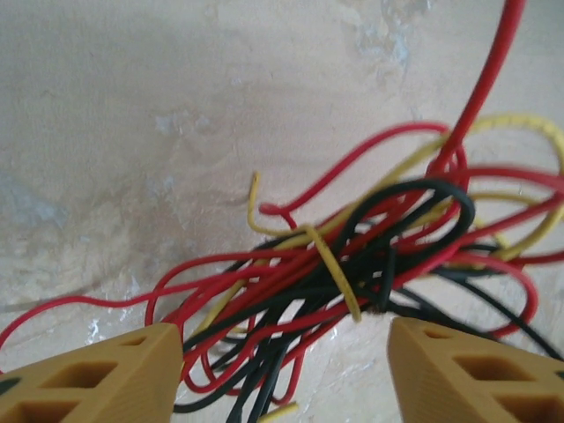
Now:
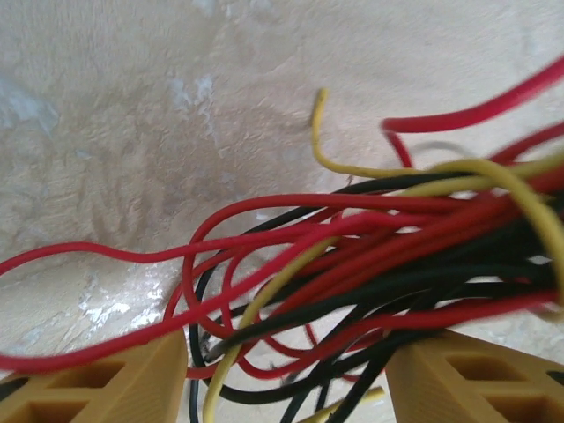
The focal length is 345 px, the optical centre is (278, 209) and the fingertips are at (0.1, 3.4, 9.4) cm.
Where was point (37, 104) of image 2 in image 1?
[53, 209]
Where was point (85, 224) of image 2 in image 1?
[88, 288]
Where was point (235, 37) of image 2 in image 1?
[187, 146]
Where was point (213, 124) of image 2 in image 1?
[176, 207]
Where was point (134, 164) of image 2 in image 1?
[121, 241]
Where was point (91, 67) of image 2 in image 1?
[89, 180]
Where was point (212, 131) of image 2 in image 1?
[176, 212]
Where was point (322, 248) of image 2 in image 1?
[237, 289]
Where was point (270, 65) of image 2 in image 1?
[214, 161]
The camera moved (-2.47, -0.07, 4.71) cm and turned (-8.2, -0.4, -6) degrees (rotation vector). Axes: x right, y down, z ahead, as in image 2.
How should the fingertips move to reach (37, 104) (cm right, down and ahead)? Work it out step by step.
In image 1: (53, 209)
Lens distortion: small
Without the rotation = (53, 209) rotated by (8.2, 0.4, 6) degrees = (57, 136)
Parallax in y = 136 − 104 = 32 px
Pixels from centre = 136 − 209 = -73 px
Depth = (focal length × move down − pixels from centre × move ahead) ÷ parallax = (345 × (-0.07) − (-73) × 4.71) ÷ 32 = (-24.15 − (-343.83)) ÷ 32 = 319.68 ÷ 32 = 10.0 cm
Right of the camera = (x − centre x) × depth ÷ focal length = (37 − 278) × 10.0 ÷ 345 = -7.0 cm
Down from the camera = (y − centre y) × depth ÷ focal length = (104 − 209) × 10.0 ÷ 345 = -3.0 cm
Offset = (right, down, depth) − fingertips = (-7.0, -3.0, 10.0) − (0.1, 3.4, 9.4) = (-7.1, -6.4, 0.6) cm
Between the fingers? no
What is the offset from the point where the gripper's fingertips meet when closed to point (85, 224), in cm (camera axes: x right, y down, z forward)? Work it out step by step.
In image 1: (88, 288)
Lens distortion: small
Without the rotation = (88, 288) rotated by (8.2, 0.4, 6) degrees = (90, 218)
Parallax in y = 218 − 224 = -6 px, too small to triangulate
Depth by eye ≈ 11.1 cm
Right of the camera = (x − centre x) × depth ÷ focal length = (85 − 278) × 11.1 ÷ 345 = -6.2 cm
Down from the camera = (y − centre y) × depth ÷ focal length = (224 − 209) × 11.1 ÷ 345 = 0.5 cm
Offset = (right, down, depth) − fingertips = (-6.2, 0.5, 11.1) − (0.1, 3.4, 9.4) = (-6.3, -2.9, 1.7) cm
Between the fingers? no
